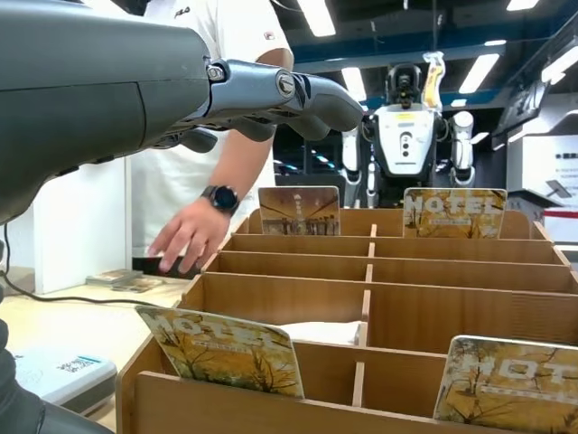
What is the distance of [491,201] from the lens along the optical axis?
24.7 cm

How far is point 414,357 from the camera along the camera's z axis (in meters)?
0.170

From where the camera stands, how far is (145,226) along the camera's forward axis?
76.0 cm

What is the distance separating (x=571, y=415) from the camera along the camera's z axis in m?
0.134

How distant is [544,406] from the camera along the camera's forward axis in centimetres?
13.4
